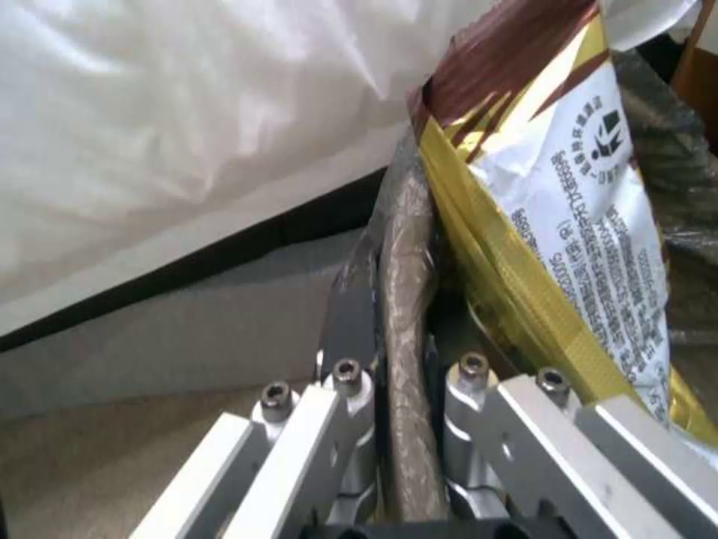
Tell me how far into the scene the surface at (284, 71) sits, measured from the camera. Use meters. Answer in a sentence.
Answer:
From where the picture was taken, the surface at (284, 71) is about 0.316m away.
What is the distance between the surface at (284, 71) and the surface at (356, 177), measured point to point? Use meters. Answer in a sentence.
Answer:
From the surface at (284, 71) to the surface at (356, 177) it is 0.103m.
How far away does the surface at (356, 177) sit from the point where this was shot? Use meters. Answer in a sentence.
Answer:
From the look of it, the surface at (356, 177) is 0.375m from the camera.
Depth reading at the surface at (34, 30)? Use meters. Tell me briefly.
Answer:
The surface at (34, 30) appears at a camera distance of 0.260m.
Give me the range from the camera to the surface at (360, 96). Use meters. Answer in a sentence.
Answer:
The picture puts the surface at (360, 96) at a depth of 0.342m.
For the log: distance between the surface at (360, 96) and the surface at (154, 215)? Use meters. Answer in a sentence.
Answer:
The distance from the surface at (360, 96) to the surface at (154, 215) is 0.204m.
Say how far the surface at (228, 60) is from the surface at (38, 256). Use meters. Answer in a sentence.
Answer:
The Euclidean distance from the surface at (228, 60) to the surface at (38, 256) measures 0.201m.
